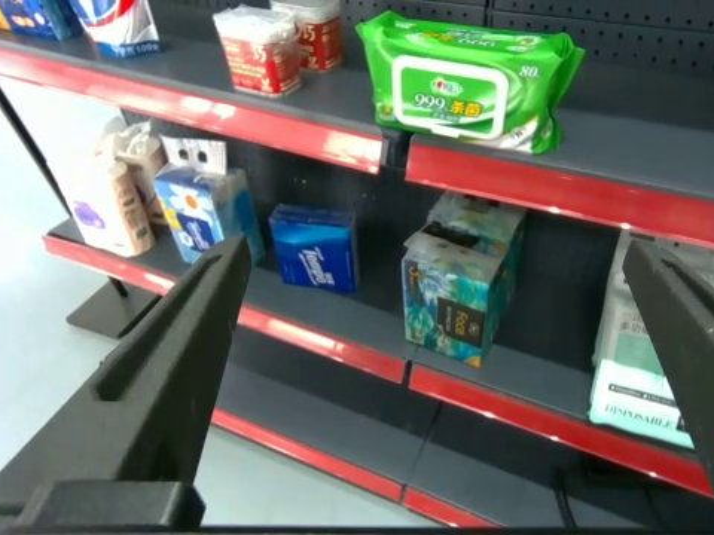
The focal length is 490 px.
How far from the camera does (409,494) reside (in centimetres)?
96.9

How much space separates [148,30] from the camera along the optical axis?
701 millimetres

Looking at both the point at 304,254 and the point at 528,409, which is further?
the point at 304,254

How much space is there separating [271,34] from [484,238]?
37.5cm

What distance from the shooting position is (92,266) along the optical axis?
1025 mm

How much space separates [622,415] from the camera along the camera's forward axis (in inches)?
25.30

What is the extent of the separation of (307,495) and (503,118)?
3.056 ft

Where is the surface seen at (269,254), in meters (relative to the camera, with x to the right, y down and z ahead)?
(-0.168, -0.025, 0.988)

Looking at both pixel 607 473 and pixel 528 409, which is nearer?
pixel 528 409

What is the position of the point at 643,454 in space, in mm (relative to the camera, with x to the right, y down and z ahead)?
(393, 257, 636)

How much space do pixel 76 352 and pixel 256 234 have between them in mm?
846

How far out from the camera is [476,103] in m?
0.457

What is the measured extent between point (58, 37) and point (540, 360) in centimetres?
87.9

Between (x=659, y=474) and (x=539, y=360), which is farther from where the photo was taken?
(x=539, y=360)

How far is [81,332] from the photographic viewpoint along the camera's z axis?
4.947 feet

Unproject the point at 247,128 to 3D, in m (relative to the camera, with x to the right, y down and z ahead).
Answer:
(-0.126, -0.163, 0.593)

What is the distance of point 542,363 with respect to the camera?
75.2 cm

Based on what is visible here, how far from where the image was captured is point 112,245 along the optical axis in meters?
0.992

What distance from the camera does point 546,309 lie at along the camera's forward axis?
83.4 cm

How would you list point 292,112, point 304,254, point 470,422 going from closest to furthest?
1. point 292,112
2. point 304,254
3. point 470,422

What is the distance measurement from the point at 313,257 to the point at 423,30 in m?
0.453

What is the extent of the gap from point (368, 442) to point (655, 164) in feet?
2.628

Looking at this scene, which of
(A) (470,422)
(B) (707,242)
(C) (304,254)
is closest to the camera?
(B) (707,242)
